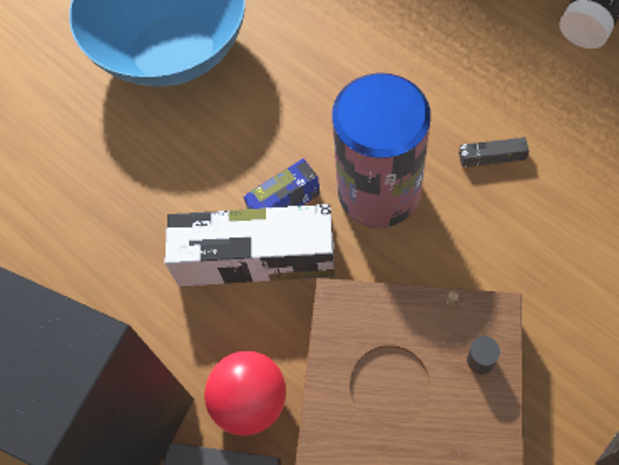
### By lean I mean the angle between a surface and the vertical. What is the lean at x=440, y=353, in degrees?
About 90°.

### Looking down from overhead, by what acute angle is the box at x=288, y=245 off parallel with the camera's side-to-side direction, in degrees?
About 2°.

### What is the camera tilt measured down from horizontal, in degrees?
About 67°.

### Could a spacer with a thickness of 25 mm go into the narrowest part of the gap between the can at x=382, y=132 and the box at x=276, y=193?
No.

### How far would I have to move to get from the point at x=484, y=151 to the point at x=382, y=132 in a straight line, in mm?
About 142 mm.

